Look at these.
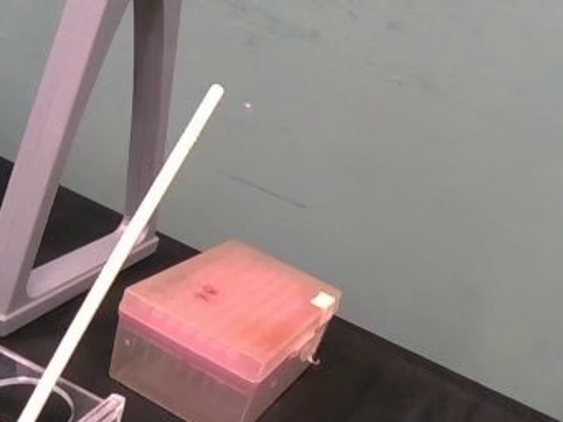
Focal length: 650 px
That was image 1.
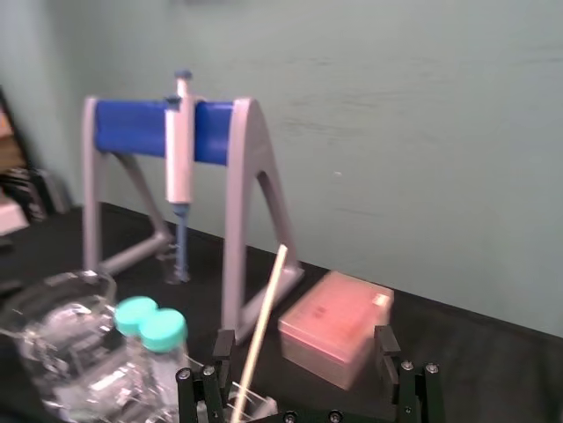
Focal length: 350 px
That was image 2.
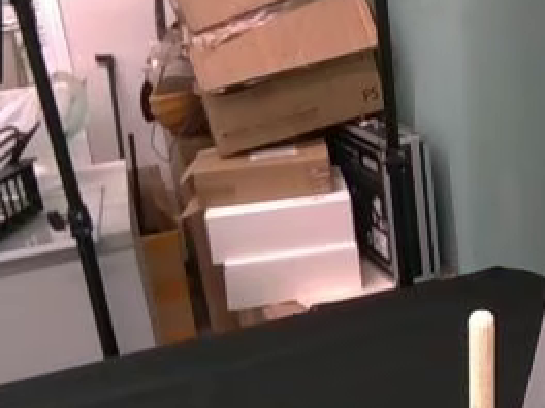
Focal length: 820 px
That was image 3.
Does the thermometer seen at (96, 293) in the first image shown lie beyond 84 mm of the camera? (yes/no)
yes
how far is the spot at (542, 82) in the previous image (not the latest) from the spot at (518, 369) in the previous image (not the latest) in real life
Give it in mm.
About 432 mm.
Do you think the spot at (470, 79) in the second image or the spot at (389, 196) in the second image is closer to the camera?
The nearer one is the spot at (470, 79) in the second image.
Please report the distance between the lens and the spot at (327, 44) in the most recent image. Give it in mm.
Roughly 1736 mm from the viewpoint.
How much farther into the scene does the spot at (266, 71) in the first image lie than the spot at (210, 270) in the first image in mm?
Close to 388 mm.
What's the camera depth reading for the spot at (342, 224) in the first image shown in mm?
Close to 770 mm.
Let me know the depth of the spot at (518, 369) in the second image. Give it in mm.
361 mm, roughly.
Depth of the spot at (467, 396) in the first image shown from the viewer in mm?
It's about 435 mm away.
